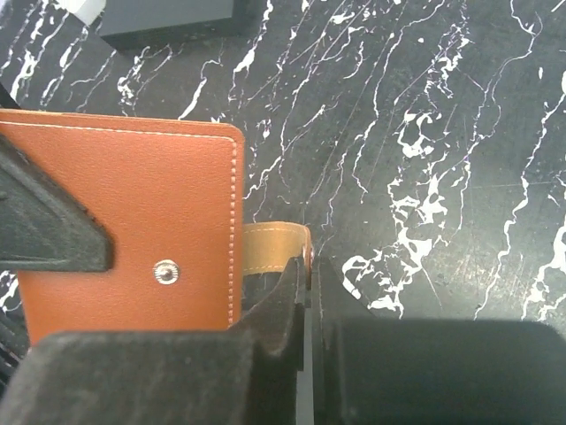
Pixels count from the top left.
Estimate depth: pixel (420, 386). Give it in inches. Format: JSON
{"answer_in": 1.2}
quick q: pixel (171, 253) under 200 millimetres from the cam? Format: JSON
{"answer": true}
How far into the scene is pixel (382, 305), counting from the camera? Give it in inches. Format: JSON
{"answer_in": 11.6}
